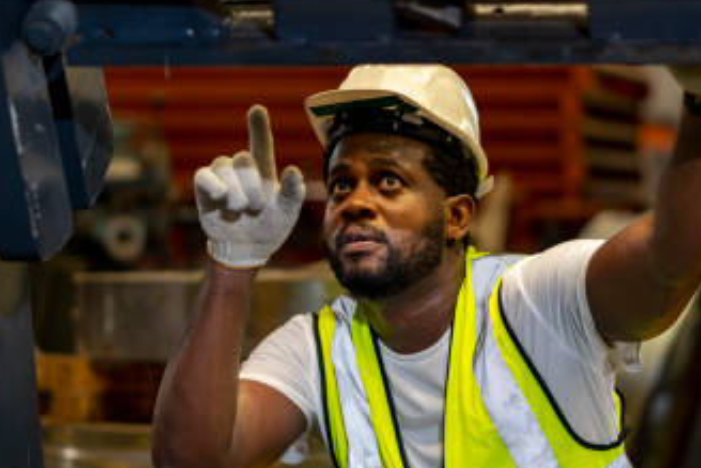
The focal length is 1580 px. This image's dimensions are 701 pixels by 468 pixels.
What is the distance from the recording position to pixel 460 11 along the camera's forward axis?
1.73 m

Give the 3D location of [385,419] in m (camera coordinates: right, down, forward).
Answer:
(0.05, 0.28, 2.37)

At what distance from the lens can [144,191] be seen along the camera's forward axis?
6053 millimetres

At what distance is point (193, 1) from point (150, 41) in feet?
0.22

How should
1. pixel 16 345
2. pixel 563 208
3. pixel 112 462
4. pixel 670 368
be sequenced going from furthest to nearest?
pixel 563 208
pixel 670 368
pixel 112 462
pixel 16 345

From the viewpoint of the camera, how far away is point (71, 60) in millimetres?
1800

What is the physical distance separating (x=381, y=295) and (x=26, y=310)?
1.83ft

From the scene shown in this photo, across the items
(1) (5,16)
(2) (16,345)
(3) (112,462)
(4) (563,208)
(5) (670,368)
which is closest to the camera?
(1) (5,16)

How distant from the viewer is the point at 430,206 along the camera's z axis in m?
2.43

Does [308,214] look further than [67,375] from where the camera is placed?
Yes

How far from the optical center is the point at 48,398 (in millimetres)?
5059

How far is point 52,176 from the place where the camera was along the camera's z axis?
5.90 ft

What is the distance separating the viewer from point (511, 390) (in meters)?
2.30

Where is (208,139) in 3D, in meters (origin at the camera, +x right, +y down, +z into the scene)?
(-0.79, -0.52, 8.85)

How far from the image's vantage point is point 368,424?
2391 millimetres

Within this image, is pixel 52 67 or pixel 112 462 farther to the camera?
pixel 112 462

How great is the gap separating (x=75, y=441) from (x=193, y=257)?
2.55 m

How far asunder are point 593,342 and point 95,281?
2.05 m

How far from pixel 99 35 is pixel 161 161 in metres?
4.47

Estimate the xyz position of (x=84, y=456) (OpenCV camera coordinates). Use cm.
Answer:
(-67, 56, 397)

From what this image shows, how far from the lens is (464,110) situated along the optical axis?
252cm

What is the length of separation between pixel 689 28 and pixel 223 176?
2.43ft
